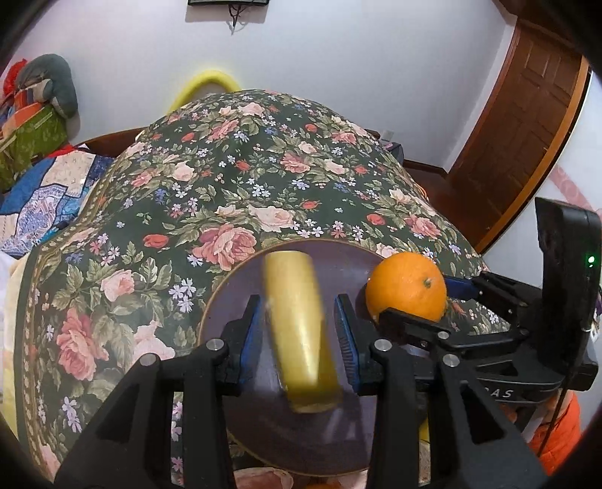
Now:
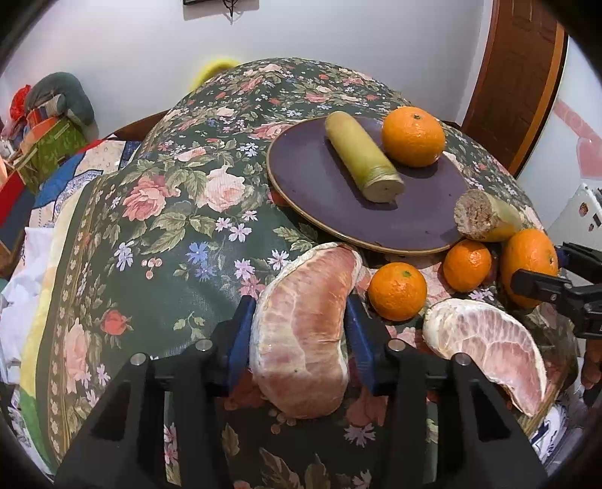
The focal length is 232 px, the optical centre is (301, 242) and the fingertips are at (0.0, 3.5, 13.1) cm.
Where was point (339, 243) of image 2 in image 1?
[264, 470]
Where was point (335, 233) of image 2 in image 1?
[261, 461]
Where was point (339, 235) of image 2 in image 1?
[265, 462]
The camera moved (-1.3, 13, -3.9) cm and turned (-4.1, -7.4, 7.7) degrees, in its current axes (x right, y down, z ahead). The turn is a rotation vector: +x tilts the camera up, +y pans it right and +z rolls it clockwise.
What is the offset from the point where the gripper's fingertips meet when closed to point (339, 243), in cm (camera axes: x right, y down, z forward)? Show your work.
In image 1: (264, 470)
Lens distortion: too large to triangulate
Depth by eye ≈ 13.9 cm
Right of the camera = (x - centre x) * depth / focal length = (339 - 301) * 13.9 / 232 = 2.3 cm
Down from the camera = (y - centre y) * depth / focal length = (243 - 242) * 13.9 / 232 = 0.1 cm
From the fingertips = (right, down, depth) - fingertips = (2.3, 0.1, 13.9) - (0.0, 3.5, 13.1) = (2.3, -3.4, 0.8) cm
Between the fingers? no
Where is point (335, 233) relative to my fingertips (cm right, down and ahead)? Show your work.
In image 1: (261, 461)
Lens distortion: too large to triangulate
Depth by eye ≈ 13.9 cm
Right of the camera = (x - centre x) * depth / focal length = (335 - 301) * 13.9 / 232 = 2.0 cm
Down from the camera = (y - centre y) * depth / focal length = (233 - 242) * 13.9 / 232 = -0.5 cm
From the fingertips = (right, down, depth) - fingertips = (2.0, -0.5, 13.9) - (0.0, 3.5, 13.1) = (2.0, -4.0, 0.8) cm
Between the fingers? no
